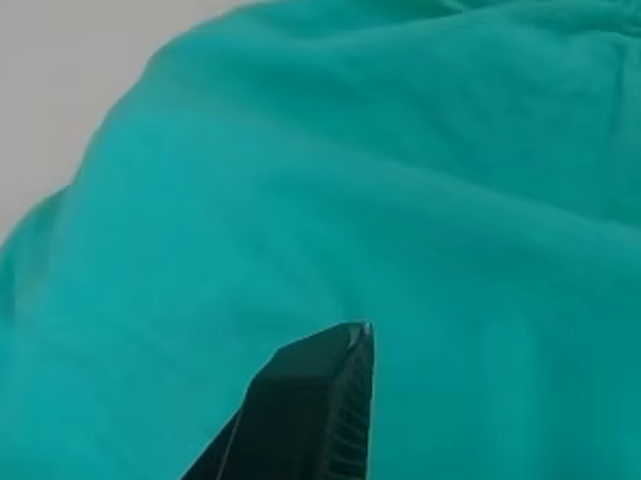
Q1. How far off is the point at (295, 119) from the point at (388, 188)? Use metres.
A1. 0.028

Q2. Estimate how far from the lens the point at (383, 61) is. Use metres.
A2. 0.191

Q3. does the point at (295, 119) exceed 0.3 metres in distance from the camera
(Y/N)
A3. N.

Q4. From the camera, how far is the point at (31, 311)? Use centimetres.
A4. 18.4

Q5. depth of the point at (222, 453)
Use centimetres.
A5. 7.4

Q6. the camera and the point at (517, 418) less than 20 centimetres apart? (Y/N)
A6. Y.

